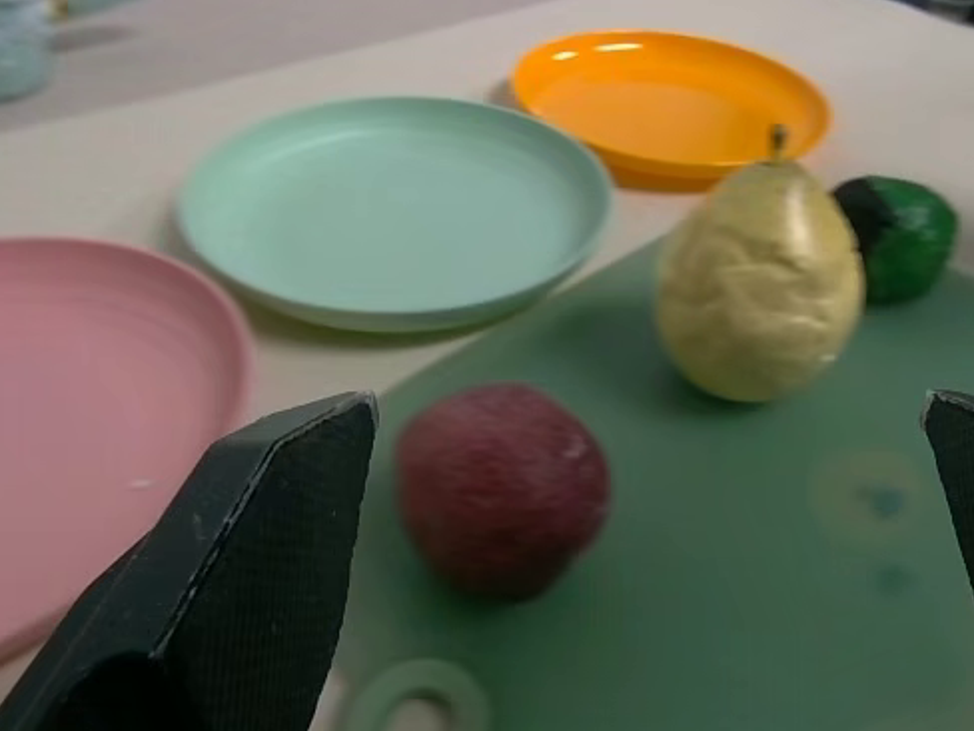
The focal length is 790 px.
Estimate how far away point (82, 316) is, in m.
0.293
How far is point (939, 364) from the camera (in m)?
0.316
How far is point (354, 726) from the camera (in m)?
0.190
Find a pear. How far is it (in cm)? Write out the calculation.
Pixel: (759, 302)
Endpoints: (680, 368), (839, 208)
Size in the image = sqrt((839 - 680)**2 + (368 - 208)**2) = 226 px
Real size ~ 7.4 cm
Depth = focal length * real size / size in the image = 790 * 7.4 / 226 = 25.9 cm
